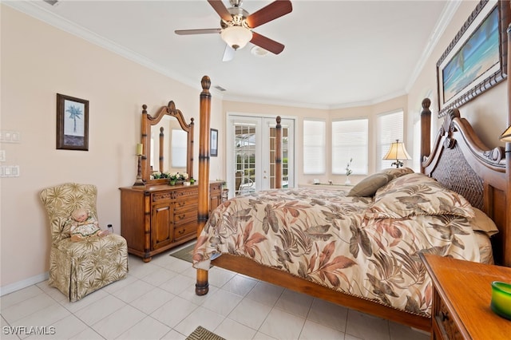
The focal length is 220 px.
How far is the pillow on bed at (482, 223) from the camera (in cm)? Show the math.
Opposite edges: (471, 219), (498, 231)
Real span ≈ 16.2 cm
Apparent span = √((498 - 471)² + (231 - 219)²) = 30 px
Distance from the camera = focal length · real span / apparent span = 220 · 16.2 / 30 = 118.8 cm
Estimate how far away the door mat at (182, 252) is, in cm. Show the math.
Opposite edges: (169, 254), (192, 254)
Real span ≈ 31.2 cm
Apparent span = 192 - 169 = 23 px
Distance from the camera = focal length · real span / apparent span = 220 · 31.2 / 23 = 298.4 cm
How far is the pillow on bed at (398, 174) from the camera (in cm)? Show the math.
Opposite edges: (382, 171), (414, 172)
Real span ≈ 33.9 cm
Apparent span = √((414 - 382)² + (172 - 171)²) = 32 px
Distance from the camera = focal length · real span / apparent span = 220 · 33.9 / 32 = 233.1 cm
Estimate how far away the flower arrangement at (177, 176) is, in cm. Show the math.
Opposite edges: (166, 175), (188, 176)
Real span ≈ 34.4 cm
Apparent span = √((188 - 166)² + (176 - 175)²) = 22 px
Distance from the camera = focal length · real span / apparent span = 220 · 34.4 / 22 = 344.0 cm
